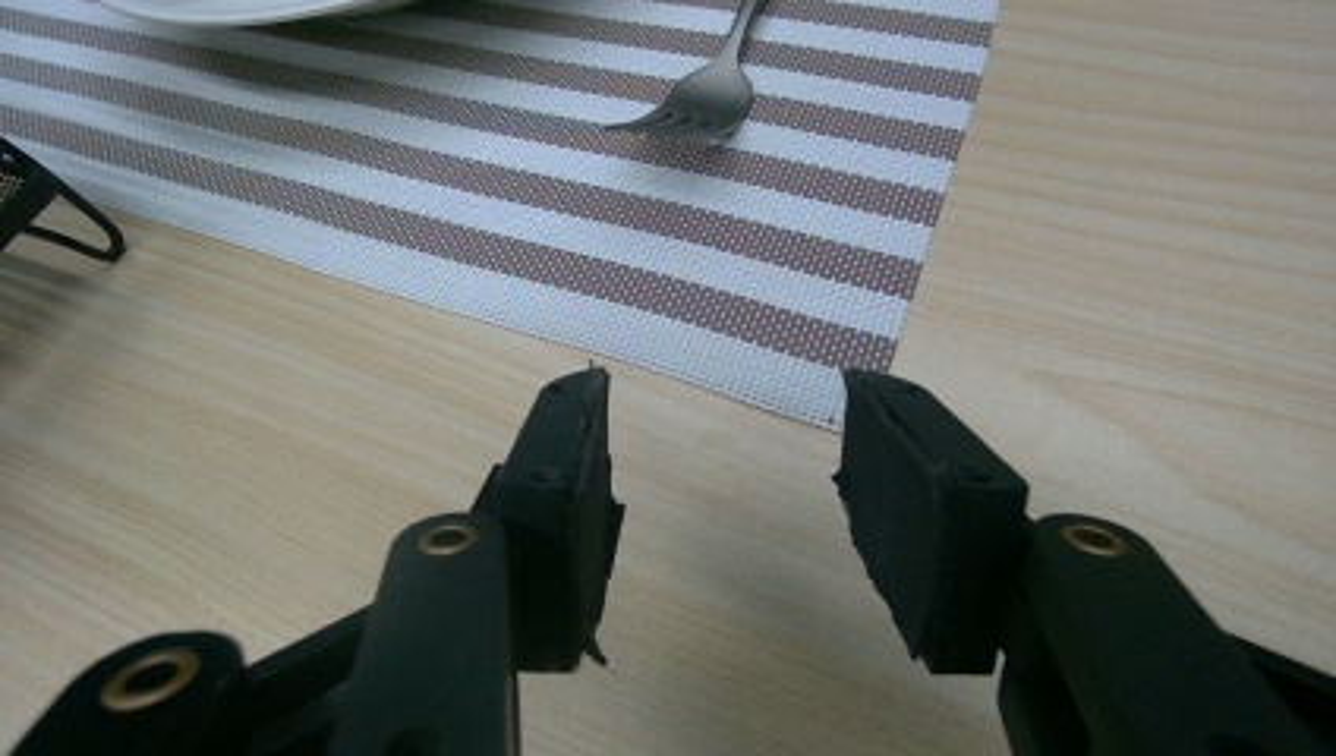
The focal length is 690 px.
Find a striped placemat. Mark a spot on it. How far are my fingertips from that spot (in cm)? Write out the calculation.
Where the fingertips would meet: pixel (721, 417), depth ≈ 11.2 cm
Striped placemat: pixel (376, 146), depth ≈ 20.7 cm
Forward = object depth − fingertip depth = 20.7 − 11.2 = 9.5 cm
Right of the fingertips ≈ -9.7 cm
Down from the fingertips ≈ -7.7 cm
Distance = √(forward² + right² + down²) = √(9.5² + (-9.7)² + (-7.7)²) = 15.6 cm
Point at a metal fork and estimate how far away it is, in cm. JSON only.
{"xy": [707, 102], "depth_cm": 19.2}
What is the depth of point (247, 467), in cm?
16.0
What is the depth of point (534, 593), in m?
0.073
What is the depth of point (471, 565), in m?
0.064
